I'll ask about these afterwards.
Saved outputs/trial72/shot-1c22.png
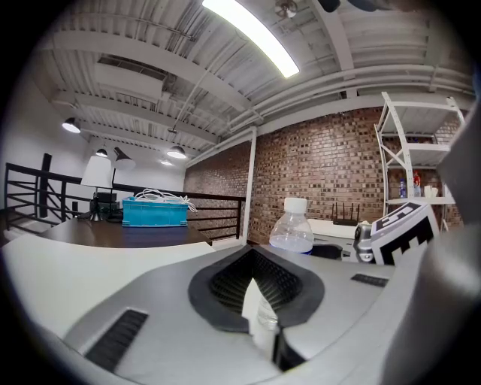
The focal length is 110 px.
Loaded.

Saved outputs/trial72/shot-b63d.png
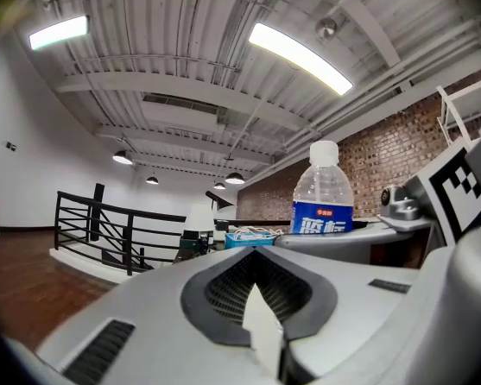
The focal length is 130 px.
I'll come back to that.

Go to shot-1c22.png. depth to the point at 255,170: 2.2 meters
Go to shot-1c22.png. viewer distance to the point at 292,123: 1.7 meters
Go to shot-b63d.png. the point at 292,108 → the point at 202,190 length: 4.3 meters
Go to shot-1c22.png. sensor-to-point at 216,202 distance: 2.9 meters
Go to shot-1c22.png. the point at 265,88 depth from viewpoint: 1.6 meters
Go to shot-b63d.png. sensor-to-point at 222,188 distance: 5.0 meters
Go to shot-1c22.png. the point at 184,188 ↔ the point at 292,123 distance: 5.1 meters
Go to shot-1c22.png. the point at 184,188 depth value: 5.0 meters
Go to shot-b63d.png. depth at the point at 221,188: 5.0 meters
